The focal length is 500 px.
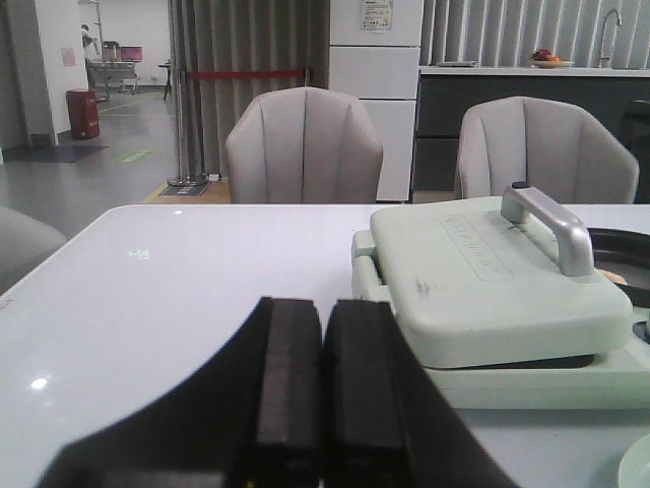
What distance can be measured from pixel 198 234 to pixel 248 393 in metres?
0.736

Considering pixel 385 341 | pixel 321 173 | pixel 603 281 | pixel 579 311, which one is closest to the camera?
pixel 385 341

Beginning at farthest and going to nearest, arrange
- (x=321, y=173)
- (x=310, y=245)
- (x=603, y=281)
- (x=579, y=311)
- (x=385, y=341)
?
(x=321, y=173) → (x=310, y=245) → (x=603, y=281) → (x=579, y=311) → (x=385, y=341)

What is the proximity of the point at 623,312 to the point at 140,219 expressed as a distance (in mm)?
729

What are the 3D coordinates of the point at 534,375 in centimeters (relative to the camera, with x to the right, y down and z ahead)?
(14.8, 10.9, 35.5)

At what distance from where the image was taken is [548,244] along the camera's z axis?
0.433m

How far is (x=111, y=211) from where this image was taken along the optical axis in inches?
35.23

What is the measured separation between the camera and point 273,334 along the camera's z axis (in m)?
0.099

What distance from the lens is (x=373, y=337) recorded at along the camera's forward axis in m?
0.098

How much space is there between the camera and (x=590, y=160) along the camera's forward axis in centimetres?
139.4

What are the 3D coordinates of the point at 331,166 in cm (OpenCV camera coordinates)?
(2.0, -18.5, 166.6)

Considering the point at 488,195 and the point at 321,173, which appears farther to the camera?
the point at 321,173

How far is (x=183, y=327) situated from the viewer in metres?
0.521

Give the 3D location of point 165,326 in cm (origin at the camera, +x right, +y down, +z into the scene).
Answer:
(-16.8, 11.0, 52.3)

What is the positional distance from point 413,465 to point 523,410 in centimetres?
38.6

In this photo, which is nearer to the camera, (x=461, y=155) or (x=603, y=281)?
(x=603, y=281)

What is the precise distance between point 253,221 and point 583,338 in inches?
23.43

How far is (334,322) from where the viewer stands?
4.10 inches

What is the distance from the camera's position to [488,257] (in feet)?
1.415

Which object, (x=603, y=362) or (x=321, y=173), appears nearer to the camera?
(x=603, y=362)

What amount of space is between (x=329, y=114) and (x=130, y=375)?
131.0 cm

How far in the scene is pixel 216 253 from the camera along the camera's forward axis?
0.714 meters
